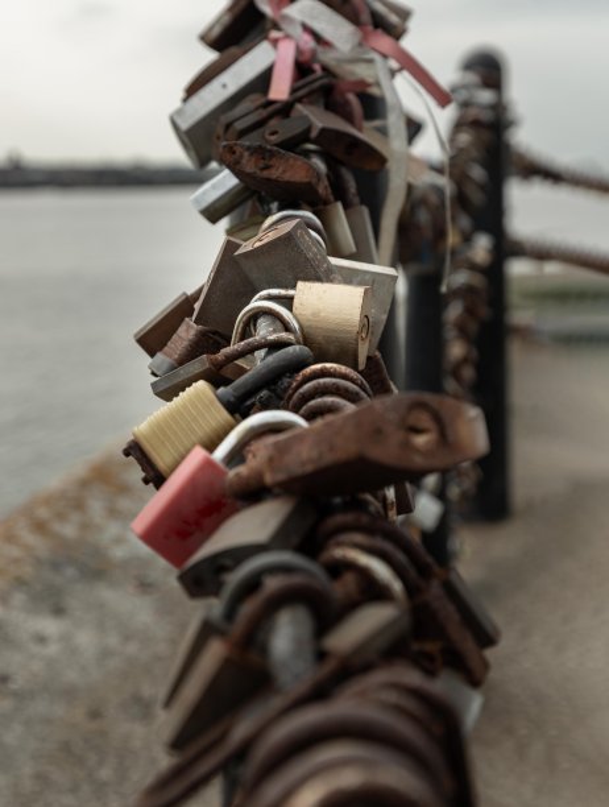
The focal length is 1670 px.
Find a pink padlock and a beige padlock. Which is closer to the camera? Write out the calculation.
Pink padlock: pixel (201, 492), depth ≈ 41.5 cm
Beige padlock: pixel (335, 321), depth ≈ 47.3 cm
Depths: 41.5 < 47.3
Closer: pink padlock
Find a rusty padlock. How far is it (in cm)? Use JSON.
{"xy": [369, 446], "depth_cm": 36.1}
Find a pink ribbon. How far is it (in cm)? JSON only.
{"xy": [405, 62], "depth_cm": 73.3}
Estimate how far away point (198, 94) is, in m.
0.70
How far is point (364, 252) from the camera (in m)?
0.66
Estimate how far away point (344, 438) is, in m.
0.36
